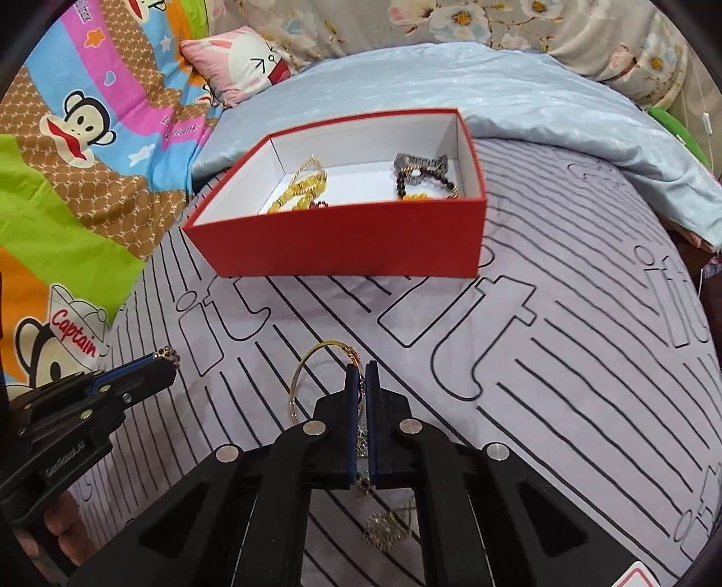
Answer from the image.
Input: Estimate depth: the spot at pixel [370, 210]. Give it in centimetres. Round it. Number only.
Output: 15
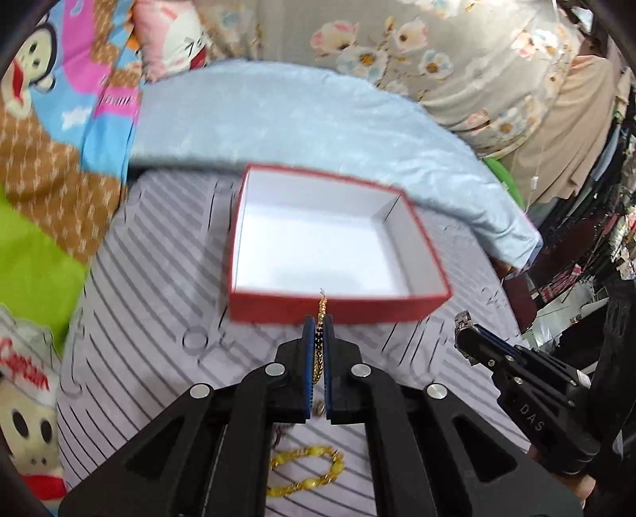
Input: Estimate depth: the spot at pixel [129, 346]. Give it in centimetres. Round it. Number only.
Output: 17
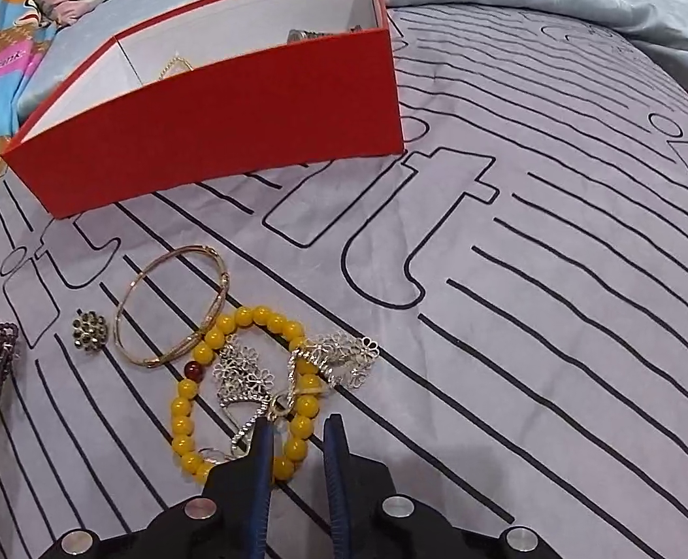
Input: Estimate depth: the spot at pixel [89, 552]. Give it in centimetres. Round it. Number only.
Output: 5
